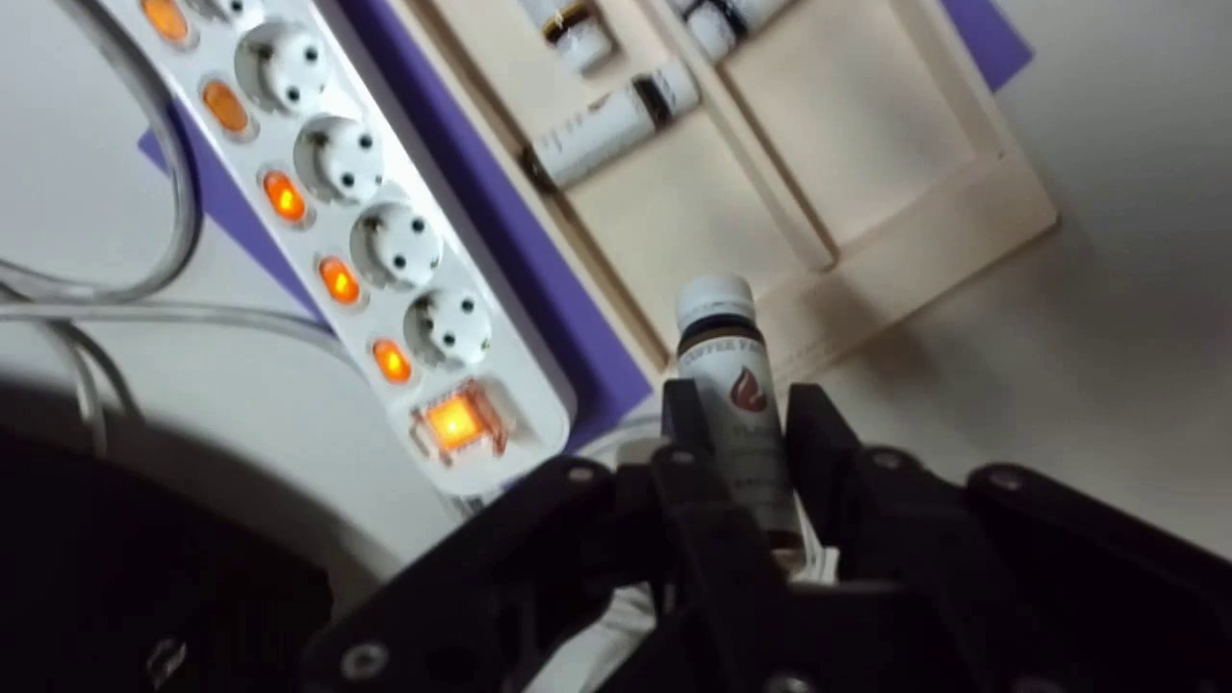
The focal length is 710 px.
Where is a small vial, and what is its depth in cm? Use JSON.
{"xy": [635, 112], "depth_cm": 30.2}
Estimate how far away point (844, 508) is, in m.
0.131
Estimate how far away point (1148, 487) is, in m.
0.357
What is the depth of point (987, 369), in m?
0.345
